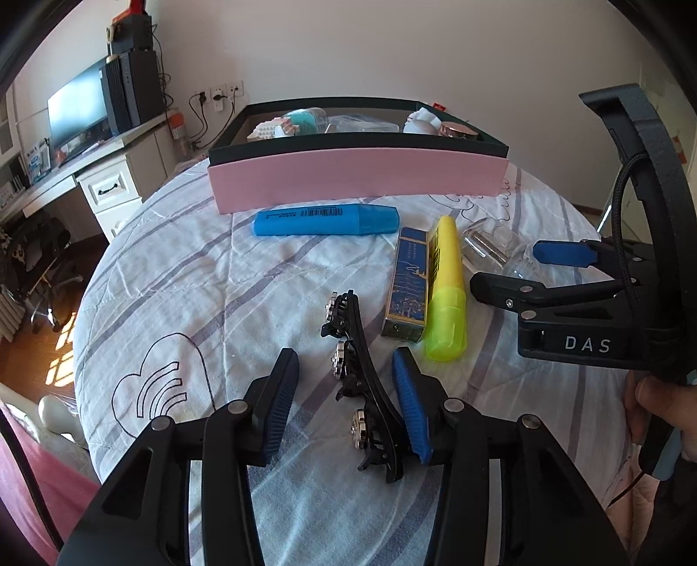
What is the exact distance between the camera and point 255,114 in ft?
1.09

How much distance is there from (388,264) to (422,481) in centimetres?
12.3

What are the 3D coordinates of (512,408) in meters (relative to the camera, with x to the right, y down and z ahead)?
(0.080, 0.057, 0.099)

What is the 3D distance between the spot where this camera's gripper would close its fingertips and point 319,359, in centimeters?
1.5

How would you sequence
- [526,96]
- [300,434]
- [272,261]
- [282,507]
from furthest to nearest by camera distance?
[526,96] > [272,261] > [300,434] > [282,507]

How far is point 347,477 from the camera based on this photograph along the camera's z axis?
0.08 metres

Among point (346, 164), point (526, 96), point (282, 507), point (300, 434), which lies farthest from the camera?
point (526, 96)

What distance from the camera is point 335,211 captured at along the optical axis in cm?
18.2

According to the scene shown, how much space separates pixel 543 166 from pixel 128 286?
2419 millimetres

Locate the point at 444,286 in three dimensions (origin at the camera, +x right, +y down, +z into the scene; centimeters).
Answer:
(5.0, 0.0, 12.8)

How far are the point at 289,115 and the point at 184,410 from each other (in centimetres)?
30.6

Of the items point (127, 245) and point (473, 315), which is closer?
point (473, 315)

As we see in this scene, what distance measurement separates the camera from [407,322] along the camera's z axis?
121 millimetres

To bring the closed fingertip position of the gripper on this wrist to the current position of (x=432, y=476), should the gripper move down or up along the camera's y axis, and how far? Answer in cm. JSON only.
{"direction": "down", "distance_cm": 3.9}

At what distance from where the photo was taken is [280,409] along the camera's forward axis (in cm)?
8.1

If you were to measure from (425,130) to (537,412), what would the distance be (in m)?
0.31

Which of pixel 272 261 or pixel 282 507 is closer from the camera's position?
pixel 282 507

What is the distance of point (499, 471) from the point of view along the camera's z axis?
0.08m

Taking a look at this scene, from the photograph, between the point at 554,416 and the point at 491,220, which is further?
the point at 491,220

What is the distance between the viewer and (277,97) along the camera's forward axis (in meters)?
1.06

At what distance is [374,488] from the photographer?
0.08 m

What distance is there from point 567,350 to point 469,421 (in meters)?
0.06

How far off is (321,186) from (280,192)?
0.112 ft

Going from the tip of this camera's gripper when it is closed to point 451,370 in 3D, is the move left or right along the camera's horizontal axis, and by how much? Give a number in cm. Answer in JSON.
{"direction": "right", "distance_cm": 5.1}

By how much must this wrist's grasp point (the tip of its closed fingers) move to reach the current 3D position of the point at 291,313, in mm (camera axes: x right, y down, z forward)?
(-27, -21, 7)

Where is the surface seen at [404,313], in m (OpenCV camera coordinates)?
(0.029, 0.012, 0.124)

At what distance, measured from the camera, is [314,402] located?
0.10 m
